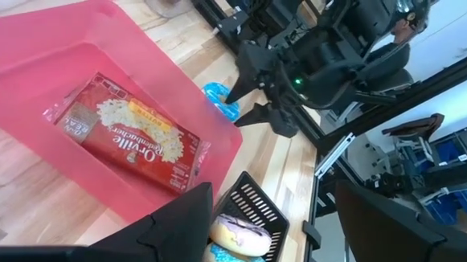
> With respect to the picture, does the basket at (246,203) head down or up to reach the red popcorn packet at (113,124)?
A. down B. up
B
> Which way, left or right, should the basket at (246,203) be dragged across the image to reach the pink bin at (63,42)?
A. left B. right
A
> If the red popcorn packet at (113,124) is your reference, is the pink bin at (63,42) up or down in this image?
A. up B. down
A
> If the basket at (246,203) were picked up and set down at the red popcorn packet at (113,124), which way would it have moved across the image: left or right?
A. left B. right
A
